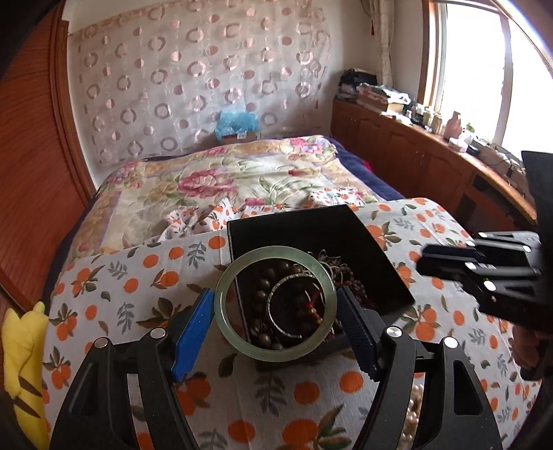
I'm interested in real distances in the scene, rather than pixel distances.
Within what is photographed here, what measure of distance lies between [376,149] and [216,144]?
139.1cm

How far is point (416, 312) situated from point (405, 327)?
0.026m

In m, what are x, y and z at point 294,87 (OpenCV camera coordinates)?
(0.169, -1.342, 1.593)

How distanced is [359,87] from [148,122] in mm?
1833

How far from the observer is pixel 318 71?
4.997ft

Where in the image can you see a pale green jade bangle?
(225, 322)

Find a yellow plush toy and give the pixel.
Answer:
[21, 353]

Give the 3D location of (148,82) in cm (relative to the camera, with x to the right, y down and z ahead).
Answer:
(-105.0, -125.3, 116.5)

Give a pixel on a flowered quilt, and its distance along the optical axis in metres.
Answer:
(207, 180), 0.936 metres

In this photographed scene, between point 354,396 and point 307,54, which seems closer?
point 354,396

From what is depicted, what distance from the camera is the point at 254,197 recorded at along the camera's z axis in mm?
821

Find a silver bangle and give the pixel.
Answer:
(272,321)

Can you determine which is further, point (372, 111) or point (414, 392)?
point (372, 111)

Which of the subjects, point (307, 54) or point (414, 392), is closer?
point (414, 392)

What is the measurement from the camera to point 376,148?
58.28 inches

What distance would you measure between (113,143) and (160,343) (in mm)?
2120

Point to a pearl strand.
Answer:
(413, 412)

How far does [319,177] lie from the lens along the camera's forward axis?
959 millimetres

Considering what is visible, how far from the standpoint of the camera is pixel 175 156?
1.123 meters

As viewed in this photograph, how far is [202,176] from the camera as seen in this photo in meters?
0.966

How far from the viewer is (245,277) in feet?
0.642

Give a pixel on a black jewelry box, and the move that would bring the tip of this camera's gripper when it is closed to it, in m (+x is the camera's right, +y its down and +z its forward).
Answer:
(311, 225), offset (0.037, -0.045, 0.086)

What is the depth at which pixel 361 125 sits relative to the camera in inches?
61.55
